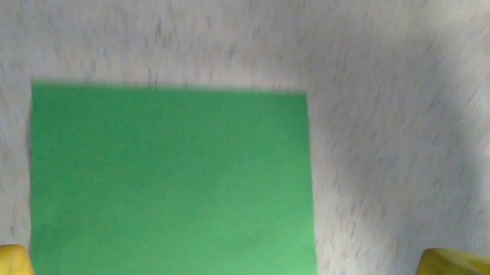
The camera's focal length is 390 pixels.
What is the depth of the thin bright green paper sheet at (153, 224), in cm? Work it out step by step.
Real span ≈ 19.3 cm
Edge pixels: (32, 224), (313, 224)
Span in pixels = 313 - 32 = 281 px
Depth = focal length * real span / span in pixels = 390 * 19.3 / 281 = 26.8 cm
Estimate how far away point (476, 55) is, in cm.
37.4
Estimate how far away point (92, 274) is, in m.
0.234
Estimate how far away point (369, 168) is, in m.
0.315
